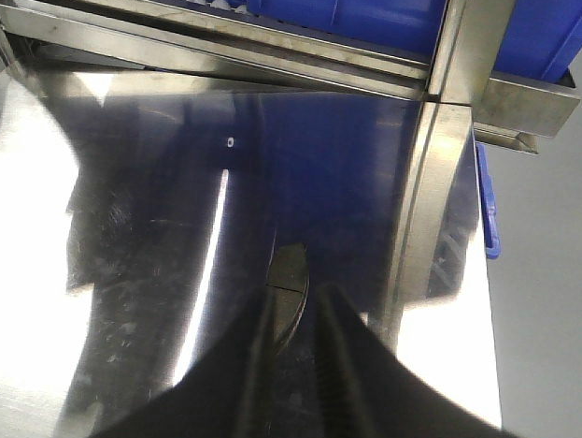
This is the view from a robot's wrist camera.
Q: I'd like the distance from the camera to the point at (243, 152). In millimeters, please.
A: Approx. 512 mm.
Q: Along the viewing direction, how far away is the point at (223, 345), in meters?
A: Approx. 0.089 m.
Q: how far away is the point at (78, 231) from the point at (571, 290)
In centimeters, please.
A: Approx. 127.3 cm.
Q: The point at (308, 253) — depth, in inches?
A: Approx. 16.5 in.
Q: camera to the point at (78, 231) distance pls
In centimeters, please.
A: Approx. 43.0 cm.
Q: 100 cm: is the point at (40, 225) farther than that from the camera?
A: No.
